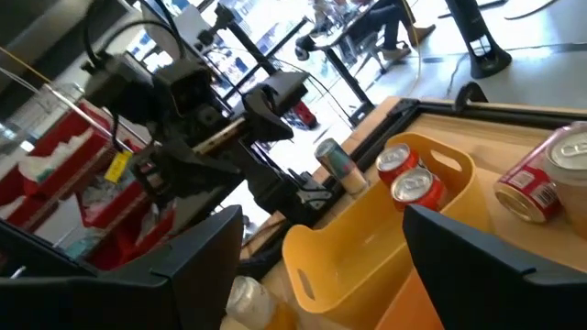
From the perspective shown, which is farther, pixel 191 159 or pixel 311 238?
pixel 311 238

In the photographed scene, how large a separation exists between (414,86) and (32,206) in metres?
3.09

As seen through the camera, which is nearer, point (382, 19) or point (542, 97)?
point (542, 97)

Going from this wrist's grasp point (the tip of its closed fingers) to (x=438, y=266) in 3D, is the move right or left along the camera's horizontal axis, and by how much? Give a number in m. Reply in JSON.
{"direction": "right", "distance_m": 0.029}

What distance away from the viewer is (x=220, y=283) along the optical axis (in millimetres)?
83

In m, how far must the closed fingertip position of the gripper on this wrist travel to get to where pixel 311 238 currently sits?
0.41

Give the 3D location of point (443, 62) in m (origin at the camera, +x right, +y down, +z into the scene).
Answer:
(1.237, -0.884, 2.536)

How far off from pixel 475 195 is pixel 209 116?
1.010 ft

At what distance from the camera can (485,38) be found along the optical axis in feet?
6.59

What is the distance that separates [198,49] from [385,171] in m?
1.26

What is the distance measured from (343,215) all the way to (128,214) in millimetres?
2372

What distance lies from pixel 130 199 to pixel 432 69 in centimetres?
273.4

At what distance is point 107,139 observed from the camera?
2.14 metres

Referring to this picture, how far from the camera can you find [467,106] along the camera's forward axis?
0.57 meters

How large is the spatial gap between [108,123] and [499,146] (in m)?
2.45

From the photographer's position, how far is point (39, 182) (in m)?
2.03

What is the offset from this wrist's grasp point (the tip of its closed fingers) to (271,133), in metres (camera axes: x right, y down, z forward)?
(-0.041, -0.054, 0.218)

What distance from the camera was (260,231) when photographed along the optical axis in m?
0.79

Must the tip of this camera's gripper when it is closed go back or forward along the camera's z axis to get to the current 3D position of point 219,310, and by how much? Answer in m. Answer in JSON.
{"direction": "back", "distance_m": 0.025}

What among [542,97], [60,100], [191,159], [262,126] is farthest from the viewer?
[60,100]

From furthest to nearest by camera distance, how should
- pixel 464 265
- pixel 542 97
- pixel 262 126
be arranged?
1. pixel 542 97
2. pixel 262 126
3. pixel 464 265

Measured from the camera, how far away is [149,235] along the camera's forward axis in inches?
89.55

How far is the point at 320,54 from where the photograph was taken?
3.22m

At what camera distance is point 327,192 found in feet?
2.23

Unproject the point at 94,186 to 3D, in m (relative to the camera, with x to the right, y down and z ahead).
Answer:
(-1.536, 0.156, 2.198)

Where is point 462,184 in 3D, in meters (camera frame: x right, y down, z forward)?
(0.218, 0.026, 0.395)

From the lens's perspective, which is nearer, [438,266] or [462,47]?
[438,266]
